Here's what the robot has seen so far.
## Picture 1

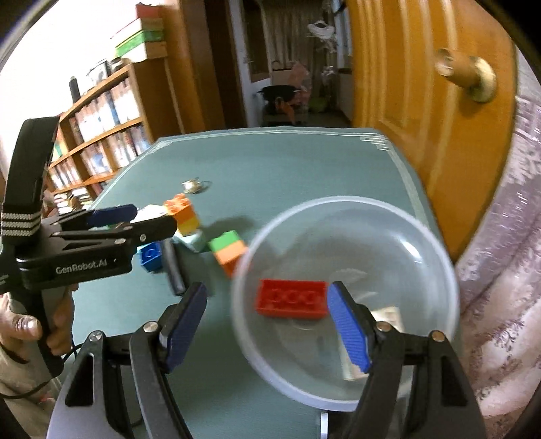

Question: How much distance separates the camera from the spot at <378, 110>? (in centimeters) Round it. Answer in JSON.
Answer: {"value_cm": 51}

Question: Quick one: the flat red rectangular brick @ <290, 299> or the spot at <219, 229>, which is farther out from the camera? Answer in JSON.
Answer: {"value": "spot at <219, 229>"}

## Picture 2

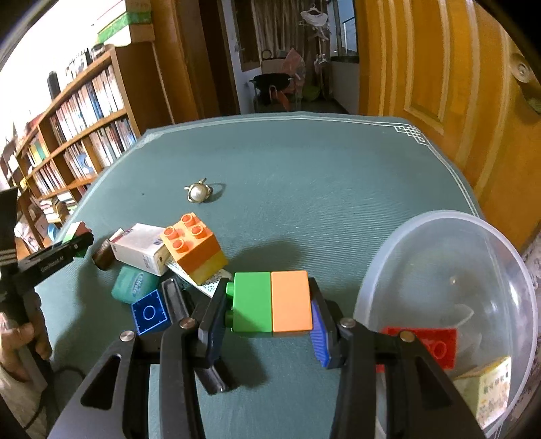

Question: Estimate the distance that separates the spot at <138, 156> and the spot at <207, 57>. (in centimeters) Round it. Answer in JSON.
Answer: {"value_cm": 77}

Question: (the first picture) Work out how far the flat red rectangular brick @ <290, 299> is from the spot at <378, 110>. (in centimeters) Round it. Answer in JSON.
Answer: {"value_cm": 64}

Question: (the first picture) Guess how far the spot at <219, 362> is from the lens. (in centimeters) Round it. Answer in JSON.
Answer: {"value_cm": 17}

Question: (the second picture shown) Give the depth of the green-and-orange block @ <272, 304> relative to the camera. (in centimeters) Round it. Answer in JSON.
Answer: {"value_cm": 10}

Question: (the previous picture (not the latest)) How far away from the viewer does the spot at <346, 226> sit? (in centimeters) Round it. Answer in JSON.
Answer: {"value_cm": 24}

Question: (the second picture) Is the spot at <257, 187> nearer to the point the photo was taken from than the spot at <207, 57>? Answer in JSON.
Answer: {"value": true}

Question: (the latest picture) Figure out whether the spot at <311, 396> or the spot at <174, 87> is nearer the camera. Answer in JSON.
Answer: {"value": "spot at <311, 396>"}

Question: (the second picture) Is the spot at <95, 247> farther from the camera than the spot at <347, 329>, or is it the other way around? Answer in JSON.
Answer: {"value": "spot at <95, 247>"}

